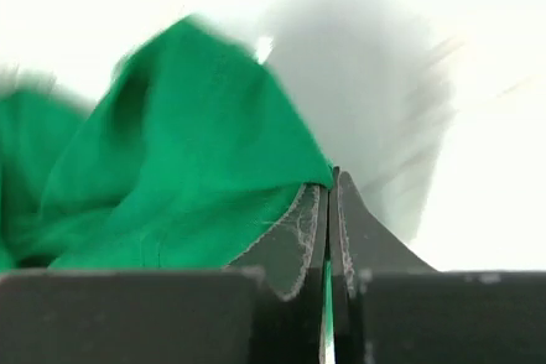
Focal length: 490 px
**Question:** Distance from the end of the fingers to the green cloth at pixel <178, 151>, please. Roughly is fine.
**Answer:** 10 cm.

